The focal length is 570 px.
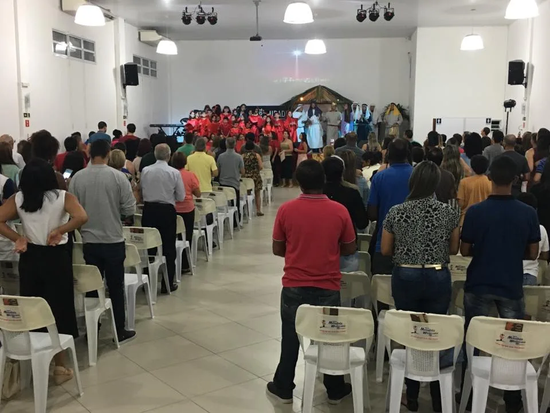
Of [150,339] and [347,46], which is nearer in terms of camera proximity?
[150,339]

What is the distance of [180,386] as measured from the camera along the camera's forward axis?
12.1ft

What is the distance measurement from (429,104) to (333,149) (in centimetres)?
838

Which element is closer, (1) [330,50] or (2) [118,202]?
(2) [118,202]

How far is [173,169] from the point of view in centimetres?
548

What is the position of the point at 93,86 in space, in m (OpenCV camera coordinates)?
(-3.67, -2.43, 11.62)

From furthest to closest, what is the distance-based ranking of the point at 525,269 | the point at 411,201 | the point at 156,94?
the point at 156,94 > the point at 525,269 > the point at 411,201

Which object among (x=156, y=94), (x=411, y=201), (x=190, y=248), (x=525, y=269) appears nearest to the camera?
(x=411, y=201)

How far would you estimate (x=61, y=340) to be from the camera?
338 centimetres

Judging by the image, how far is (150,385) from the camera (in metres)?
3.71

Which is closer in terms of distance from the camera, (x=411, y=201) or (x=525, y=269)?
(x=411, y=201)

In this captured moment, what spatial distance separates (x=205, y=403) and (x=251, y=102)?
47.1ft

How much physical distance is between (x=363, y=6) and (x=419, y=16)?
1914 millimetres

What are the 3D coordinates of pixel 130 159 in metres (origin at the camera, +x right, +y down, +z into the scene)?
(-2.01, -0.65, 7.98)

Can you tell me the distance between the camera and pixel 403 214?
3072 millimetres

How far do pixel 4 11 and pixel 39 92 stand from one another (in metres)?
1.45

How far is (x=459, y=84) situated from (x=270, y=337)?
11.6m

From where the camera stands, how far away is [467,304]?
3246mm

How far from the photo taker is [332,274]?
323 cm

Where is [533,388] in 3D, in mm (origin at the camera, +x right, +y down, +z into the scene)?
(1258, 887, 2797)

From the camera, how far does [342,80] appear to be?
54.9 ft

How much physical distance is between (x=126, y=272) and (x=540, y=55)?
8998mm

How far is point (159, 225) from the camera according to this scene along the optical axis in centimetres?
549
